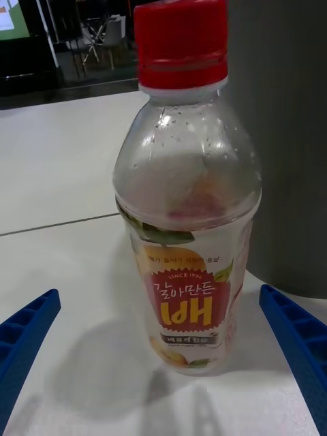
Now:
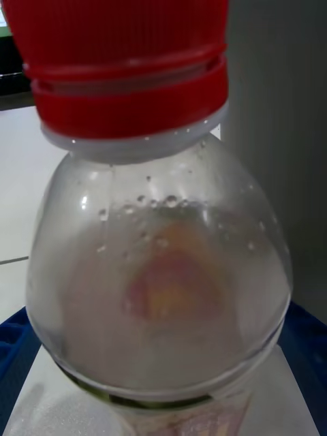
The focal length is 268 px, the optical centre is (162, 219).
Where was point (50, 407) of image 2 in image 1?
[88, 324]
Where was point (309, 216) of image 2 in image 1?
[281, 161]
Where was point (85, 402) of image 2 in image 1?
[115, 321]
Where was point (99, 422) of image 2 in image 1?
[127, 333]
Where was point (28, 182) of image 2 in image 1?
[52, 167]
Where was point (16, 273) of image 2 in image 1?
[50, 235]
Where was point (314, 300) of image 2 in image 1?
[289, 232]
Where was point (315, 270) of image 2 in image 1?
[288, 205]
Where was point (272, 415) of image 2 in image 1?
[259, 327]
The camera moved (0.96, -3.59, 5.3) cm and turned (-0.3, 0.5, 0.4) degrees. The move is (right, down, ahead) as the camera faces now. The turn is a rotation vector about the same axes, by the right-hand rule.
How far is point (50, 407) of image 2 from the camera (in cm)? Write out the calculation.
Match in image 1: (88, 324)
Lens distortion: small
With the camera's turn undone = (88, 324) rotated by (0.3, -0.5, -0.4) degrees = (86, 323)
Parallax in y = 323 - 407 = -84 px
Pixels from centre = 323 - 219 = 104 px
Depth = (focal length × move down - pixels from centre × move ahead) / parallax = (268 × (-3.59) - 104 × 5.3) / (-84) = (-962.12 - 551.2) / (-84) = -1513.32 / (-84) = 18.0 cm
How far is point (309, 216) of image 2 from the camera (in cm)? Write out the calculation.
Match in image 1: (281, 161)
Lens distortion: small
With the camera's turn undone = (281, 161) rotated by (0.3, -0.5, -0.4) degrees = (278, 159)
Parallax in y = 159 - 216 = -57 px
Pixels from centre = 159 - 219 = -60 px
Depth = (focal length × move down - pixels from centre × move ahead) / parallax = (268 × (-3.59) - (-60) × 5.3) / (-57) = (-962.12 - (-318)) / (-57) = -644.12 / (-57) = 11.3 cm
